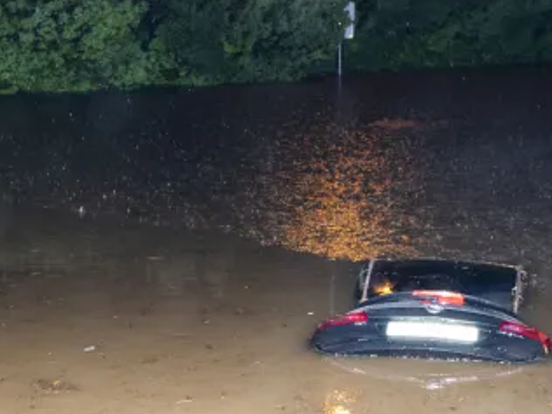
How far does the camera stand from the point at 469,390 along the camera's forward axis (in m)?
10.9

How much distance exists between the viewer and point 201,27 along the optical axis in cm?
2786

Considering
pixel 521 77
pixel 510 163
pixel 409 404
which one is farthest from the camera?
pixel 521 77

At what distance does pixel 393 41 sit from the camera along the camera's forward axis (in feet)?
103

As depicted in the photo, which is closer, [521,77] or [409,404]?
[409,404]

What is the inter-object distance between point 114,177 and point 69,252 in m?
3.93

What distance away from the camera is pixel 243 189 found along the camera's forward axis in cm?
1839

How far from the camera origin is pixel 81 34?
1061 inches

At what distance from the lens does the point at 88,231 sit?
16187 millimetres

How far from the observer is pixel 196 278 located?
1427cm

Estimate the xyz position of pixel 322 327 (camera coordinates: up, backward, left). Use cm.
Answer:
(-100, -1178, -39)

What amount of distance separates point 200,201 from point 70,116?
7041 mm

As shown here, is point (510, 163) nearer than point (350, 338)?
No

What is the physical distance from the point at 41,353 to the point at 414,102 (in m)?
15.2

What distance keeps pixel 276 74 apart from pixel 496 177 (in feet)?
35.3

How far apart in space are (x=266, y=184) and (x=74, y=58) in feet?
30.9

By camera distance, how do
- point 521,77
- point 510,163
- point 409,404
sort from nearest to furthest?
point 409,404, point 510,163, point 521,77

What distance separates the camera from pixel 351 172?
19380 millimetres

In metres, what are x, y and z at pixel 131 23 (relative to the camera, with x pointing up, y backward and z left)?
(3.50, -27.08, 2.72)

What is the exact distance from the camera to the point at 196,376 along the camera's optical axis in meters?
11.4

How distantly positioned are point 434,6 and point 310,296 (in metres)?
18.7

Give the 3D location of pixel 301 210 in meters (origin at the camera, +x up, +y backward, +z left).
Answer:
(-0.04, -17.07, -0.31)
